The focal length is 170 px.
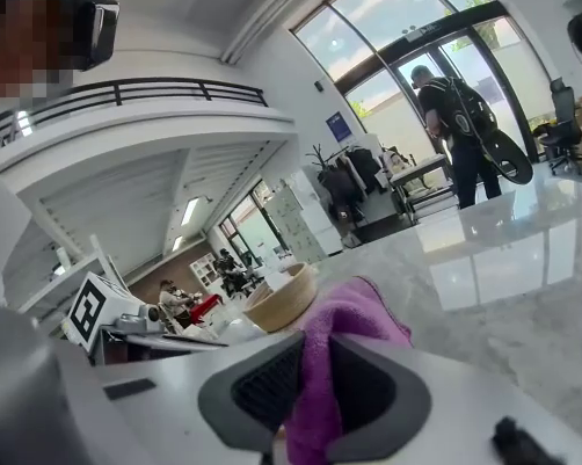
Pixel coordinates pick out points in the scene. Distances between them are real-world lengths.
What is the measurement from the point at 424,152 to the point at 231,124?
3.03 metres

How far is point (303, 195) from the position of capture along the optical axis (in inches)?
128.74

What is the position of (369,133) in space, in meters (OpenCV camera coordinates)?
(1.179, -1.586, 2.419)

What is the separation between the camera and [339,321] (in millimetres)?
97

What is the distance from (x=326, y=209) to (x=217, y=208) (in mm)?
3708

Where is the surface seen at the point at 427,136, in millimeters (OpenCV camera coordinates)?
(2160, -1656, 2192)

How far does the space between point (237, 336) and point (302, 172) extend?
2986 millimetres

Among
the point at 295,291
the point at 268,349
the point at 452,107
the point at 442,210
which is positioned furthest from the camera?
the point at 442,210

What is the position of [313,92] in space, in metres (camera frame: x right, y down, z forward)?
(0.331, -2.596, 2.787)

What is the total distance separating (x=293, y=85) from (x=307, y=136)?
3.551 feet

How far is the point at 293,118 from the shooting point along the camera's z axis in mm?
3202

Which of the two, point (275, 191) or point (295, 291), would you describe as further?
point (275, 191)

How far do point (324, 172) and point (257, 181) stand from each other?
2.44m

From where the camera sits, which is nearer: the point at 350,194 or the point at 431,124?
the point at 431,124

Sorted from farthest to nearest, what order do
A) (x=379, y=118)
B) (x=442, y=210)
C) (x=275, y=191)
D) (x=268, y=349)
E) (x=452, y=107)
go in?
(x=275, y=191) → (x=379, y=118) → (x=442, y=210) → (x=452, y=107) → (x=268, y=349)

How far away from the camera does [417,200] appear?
1.89 metres

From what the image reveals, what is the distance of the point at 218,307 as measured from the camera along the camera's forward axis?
145.85 inches

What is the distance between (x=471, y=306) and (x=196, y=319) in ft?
13.25

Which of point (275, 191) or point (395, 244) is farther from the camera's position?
point (275, 191)

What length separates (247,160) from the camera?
3.94 metres

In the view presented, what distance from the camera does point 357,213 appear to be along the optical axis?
2.50 meters

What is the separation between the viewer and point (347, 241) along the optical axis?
9.131ft

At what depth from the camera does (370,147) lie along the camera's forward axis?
248.2cm
